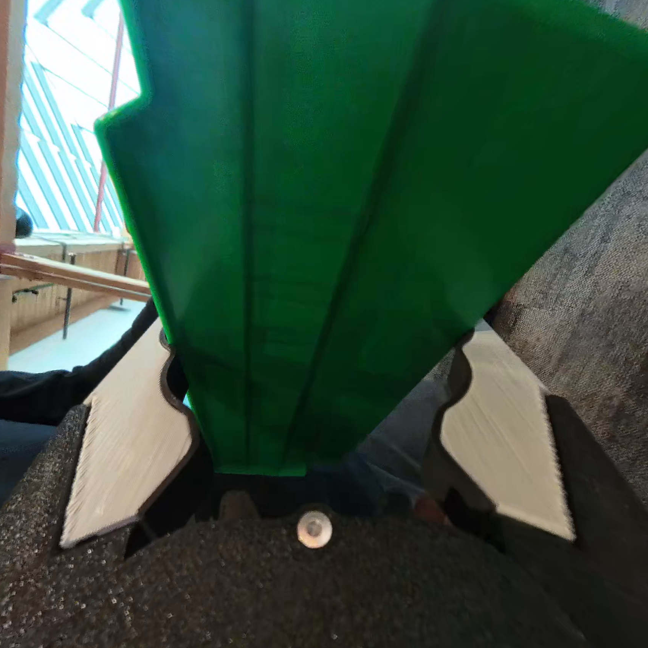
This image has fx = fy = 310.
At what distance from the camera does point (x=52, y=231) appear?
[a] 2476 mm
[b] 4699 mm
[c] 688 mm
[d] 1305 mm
[b] 4699 mm
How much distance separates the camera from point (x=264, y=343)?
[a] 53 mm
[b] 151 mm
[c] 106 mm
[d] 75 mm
[c] 106 mm
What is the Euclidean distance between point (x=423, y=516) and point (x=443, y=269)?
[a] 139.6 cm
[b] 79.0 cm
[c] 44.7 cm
[c] 44.7 cm
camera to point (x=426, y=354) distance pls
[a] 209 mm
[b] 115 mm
[b] 115 mm
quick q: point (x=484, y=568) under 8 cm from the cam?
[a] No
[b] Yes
[b] Yes
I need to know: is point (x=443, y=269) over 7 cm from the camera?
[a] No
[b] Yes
[b] Yes
